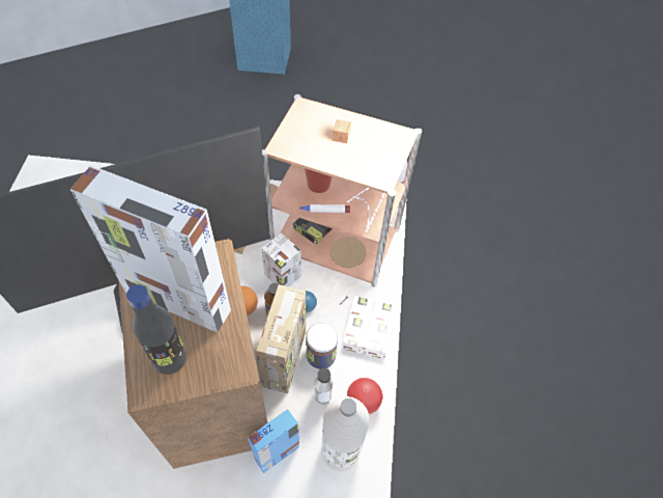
Input: How far does the camera sit from the box at (282, 260) in meters?
Output: about 1.43m
Input: camera to the marker at (326, 209) distance pls
Measure in meters.
Output: about 1.42m
Input: How far off is the spot at pixel (274, 155) from whoever took this picture in meters?
Output: about 1.28m
Input: Depth comparison between the spot at pixel (395, 260) and the spot at pixel (498, 439): which is farther?
Output: the spot at pixel (498, 439)
